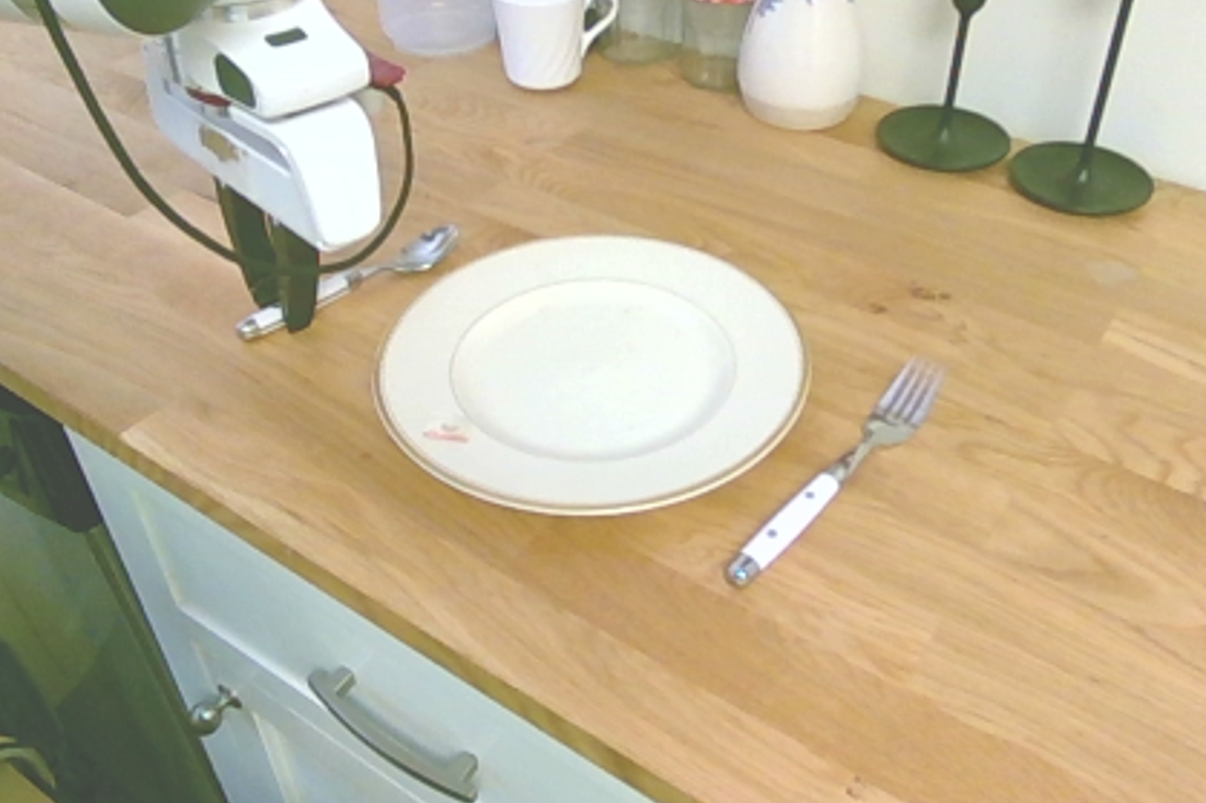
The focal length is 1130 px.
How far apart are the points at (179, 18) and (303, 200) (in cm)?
12.4
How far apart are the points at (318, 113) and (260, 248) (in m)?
0.165
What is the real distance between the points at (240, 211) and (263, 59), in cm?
15.4
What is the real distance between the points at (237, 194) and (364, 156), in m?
0.134
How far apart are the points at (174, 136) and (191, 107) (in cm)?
4.5
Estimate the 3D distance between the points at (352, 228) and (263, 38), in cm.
10.6
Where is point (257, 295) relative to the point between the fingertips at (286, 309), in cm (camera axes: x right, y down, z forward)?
-2.0, -0.9, 0.3
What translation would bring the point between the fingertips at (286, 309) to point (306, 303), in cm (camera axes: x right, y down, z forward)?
2.2, -0.3, -3.1
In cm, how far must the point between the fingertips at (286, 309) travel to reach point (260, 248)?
4.2
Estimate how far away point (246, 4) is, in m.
0.572
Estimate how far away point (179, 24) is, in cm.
50.3
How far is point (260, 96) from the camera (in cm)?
55.7
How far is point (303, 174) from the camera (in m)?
0.579
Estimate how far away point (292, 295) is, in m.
0.685
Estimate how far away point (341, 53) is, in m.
0.584
